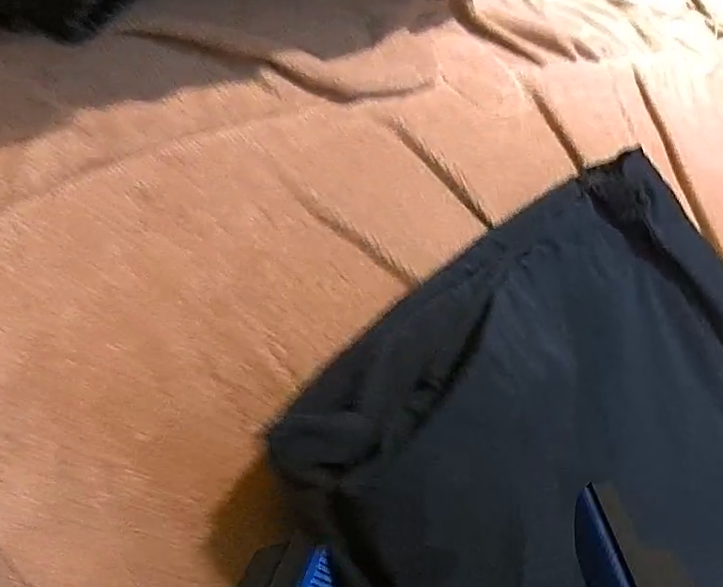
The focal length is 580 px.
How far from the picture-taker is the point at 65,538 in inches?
4.10

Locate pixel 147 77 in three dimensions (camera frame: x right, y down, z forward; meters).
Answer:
(-0.069, -0.068, 0.164)

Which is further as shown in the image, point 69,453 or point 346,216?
point 346,216

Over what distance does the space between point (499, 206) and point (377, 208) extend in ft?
0.183

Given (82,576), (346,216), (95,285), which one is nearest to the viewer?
(82,576)

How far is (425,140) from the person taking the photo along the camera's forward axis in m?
0.210

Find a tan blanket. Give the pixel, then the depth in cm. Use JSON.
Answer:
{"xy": [99, 276], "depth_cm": 13.3}

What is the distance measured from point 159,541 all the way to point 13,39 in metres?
0.149

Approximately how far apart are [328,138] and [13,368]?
0.121 meters

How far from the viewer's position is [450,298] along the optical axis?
16.7 cm

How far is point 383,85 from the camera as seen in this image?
8.37 inches

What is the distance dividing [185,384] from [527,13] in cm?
29.7

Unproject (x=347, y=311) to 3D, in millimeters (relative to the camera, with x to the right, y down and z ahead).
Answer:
(-4, 5, 161)

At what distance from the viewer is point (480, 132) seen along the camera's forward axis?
230mm

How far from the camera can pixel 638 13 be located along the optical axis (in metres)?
0.427

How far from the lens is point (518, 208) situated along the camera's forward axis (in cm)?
21.8

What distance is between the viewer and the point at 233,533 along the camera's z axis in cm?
12.1

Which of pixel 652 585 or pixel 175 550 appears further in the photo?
pixel 175 550
